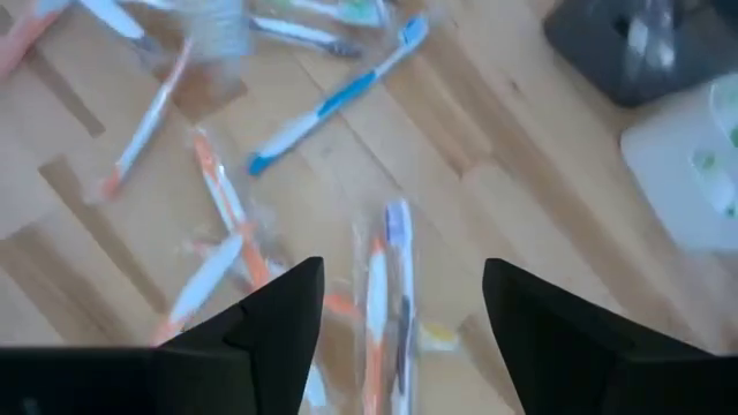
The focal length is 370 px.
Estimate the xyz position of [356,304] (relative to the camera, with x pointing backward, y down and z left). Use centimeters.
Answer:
(-25.1, 6.4, 0.8)

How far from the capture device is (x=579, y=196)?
1.047 feet

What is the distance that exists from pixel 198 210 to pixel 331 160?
0.09m

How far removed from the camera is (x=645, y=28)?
333mm

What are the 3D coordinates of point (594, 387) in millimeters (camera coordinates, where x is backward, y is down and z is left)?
(-62, 30, -37)

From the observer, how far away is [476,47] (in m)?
0.32

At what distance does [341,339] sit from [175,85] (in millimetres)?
202

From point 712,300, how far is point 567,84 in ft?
0.76

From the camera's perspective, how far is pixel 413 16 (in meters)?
0.31

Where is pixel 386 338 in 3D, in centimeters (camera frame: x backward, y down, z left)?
(-25.3, 8.8, -1.2)

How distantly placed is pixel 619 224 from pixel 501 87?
0.16m

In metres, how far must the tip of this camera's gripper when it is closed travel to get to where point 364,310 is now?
0.15

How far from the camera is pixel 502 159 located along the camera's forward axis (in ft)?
1.00

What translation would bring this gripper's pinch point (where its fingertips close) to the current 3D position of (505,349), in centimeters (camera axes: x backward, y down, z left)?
(1.6, 1.7, -2.3)

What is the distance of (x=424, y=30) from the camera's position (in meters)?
0.31

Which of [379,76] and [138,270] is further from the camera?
[379,76]

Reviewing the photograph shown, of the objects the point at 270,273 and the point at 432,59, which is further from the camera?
the point at 432,59

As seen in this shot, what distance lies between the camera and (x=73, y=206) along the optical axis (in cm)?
22.1

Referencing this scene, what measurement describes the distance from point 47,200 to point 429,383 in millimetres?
264

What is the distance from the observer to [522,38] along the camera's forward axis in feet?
1.11

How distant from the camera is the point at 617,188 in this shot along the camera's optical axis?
0.33 meters

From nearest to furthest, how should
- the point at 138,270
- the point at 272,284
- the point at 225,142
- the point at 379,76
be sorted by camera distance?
1. the point at 272,284
2. the point at 138,270
3. the point at 225,142
4. the point at 379,76

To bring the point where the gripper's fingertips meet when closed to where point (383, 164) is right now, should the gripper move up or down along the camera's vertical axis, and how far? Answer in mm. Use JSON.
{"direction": "up", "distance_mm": 51}

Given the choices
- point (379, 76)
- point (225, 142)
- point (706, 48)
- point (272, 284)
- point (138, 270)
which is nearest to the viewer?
point (272, 284)

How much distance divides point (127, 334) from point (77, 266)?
49 millimetres

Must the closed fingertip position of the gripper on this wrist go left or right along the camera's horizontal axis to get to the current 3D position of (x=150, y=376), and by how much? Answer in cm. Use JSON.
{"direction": "left", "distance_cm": 3.2}
